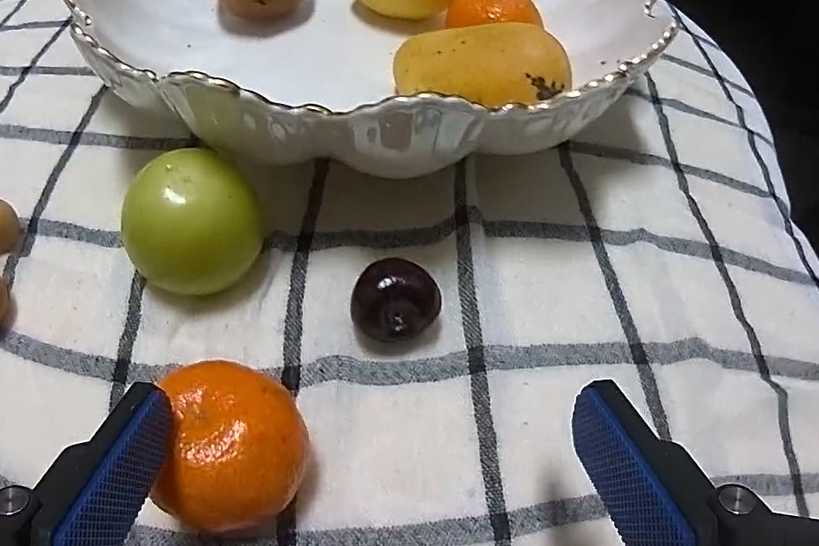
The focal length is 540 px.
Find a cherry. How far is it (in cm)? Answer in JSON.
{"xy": [395, 302], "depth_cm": 16.1}
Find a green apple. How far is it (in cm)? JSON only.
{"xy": [193, 232], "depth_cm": 15.5}
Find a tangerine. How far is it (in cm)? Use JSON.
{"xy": [232, 447], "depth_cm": 11.4}
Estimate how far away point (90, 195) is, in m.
0.205
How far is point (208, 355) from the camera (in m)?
0.166
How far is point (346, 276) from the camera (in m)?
0.188
